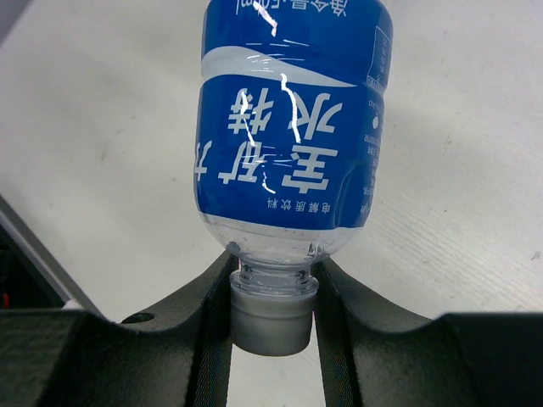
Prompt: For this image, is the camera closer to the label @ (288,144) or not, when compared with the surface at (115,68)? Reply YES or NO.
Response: YES

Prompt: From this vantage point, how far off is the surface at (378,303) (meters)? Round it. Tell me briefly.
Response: The distance between the lens and the surface at (378,303) is 0.08 meters.

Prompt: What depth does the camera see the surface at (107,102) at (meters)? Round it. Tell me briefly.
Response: The depth of the surface at (107,102) is 0.37 meters.

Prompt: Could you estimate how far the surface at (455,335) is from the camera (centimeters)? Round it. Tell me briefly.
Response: The surface at (455,335) is at a depth of 3 centimeters.

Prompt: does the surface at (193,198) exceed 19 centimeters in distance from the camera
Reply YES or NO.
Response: YES

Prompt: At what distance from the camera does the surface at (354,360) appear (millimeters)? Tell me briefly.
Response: The depth of the surface at (354,360) is 64 millimeters.

